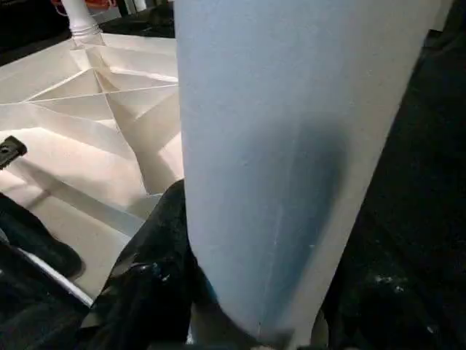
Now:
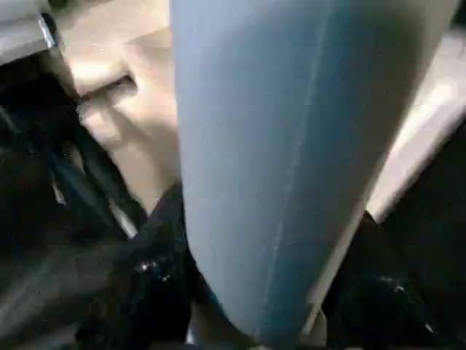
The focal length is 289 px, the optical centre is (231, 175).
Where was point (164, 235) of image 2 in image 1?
on the gripper
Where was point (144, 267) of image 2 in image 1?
on the gripper
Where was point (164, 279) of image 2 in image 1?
on the gripper
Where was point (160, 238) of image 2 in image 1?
on the gripper
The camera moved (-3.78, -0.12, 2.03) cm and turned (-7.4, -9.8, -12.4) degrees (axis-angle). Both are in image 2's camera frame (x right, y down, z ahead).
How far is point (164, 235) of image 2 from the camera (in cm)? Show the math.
Same point in image 1: it moves with the camera, so can't triangulate
Depth by eye ≈ 7.1 cm
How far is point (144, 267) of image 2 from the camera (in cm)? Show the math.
Same point in image 1: it moves with the camera, so can't triangulate
Depth by eye ≈ 6.2 cm
